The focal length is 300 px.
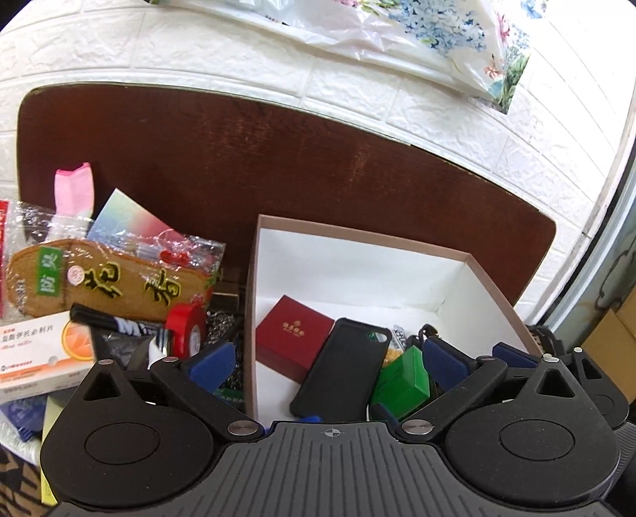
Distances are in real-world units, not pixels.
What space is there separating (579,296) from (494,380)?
0.88 metres

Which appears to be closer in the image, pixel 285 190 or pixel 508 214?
pixel 285 190

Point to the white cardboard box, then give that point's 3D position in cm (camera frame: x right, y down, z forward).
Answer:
(360, 243), at (3.7, -3.3, 36.0)

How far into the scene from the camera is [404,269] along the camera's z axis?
399mm

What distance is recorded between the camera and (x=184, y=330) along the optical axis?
221 millimetres

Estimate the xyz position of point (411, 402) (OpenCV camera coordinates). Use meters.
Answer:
(0.072, 0.117, 0.236)

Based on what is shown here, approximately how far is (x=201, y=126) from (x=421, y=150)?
0.25 metres

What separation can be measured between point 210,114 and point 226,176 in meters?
0.07

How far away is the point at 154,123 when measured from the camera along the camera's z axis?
9.54 inches

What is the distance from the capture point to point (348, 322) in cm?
35.0

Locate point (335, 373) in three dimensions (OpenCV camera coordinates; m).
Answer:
(0.006, 0.106, 0.294)

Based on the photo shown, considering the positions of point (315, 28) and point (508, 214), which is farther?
point (508, 214)

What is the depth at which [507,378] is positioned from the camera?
8.0 centimetres

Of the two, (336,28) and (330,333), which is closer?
(336,28)

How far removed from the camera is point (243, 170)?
11.60 inches

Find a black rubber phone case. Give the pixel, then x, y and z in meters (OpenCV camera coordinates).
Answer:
(341,368), at (0.012, 0.102, 0.298)

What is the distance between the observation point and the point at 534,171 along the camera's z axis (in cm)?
40.7

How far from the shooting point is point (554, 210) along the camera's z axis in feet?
1.55

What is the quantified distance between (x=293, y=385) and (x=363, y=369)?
0.08 meters
